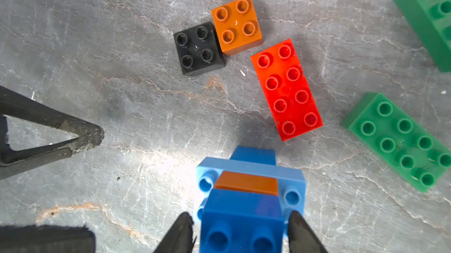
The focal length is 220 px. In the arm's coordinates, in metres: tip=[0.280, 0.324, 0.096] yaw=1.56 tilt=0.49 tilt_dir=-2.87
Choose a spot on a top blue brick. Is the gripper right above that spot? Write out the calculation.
Top blue brick: pixel (241, 241)
Spot straight below the gripper: (241, 221)
Gap right in the image ~ 0.003 m
Gap up in the image ~ 0.001 m
Image right, in the arm's axes = (cos(yaw), sin(yaw)) = (cos(1.56), sin(1.56)) = (0.011, 1.000)
Image up, in the arm's axes = (-sin(yaw), cos(yaw)) = (-1.000, 0.011)
Move = gap right * image right + gap up * image up = 0.003 * (0.011, 1.000) + 0.001 * (-1.000, 0.011) = (-0.001, 0.003) m
New position = tip + move = (0.280, 0.324) + (-0.001, 0.003) = (0.279, 0.327) m
Length of the move = sqrt((-0.001)**2 + 0.003**2) = 0.003 m
Lined up (within 0.02 m)? 0.003 < 0.02, so yes
